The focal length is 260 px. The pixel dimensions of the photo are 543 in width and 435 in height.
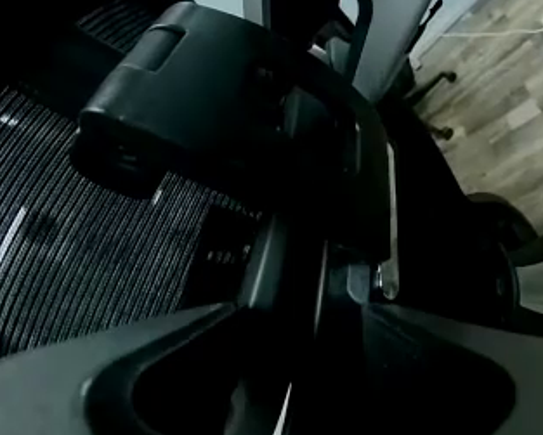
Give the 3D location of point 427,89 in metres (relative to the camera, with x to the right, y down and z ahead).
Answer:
(0.997, -0.807, 1.365)

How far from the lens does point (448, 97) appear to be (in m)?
1.22

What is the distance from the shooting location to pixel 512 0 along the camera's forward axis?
0.78 m

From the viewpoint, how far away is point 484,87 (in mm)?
985

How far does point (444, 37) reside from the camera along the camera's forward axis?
4.215 ft

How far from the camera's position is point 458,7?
112.4 cm

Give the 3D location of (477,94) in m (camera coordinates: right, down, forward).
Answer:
(1.084, -0.623, 1.028)

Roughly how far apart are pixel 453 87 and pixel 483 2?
65.8 cm

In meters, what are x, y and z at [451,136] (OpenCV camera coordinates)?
(0.975, -0.421, 1.171)

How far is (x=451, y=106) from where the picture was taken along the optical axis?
1.19 m

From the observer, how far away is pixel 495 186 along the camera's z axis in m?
0.90

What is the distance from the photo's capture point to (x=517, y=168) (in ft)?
2.63

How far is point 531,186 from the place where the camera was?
738 mm

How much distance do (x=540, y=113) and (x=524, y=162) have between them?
0.23 metres
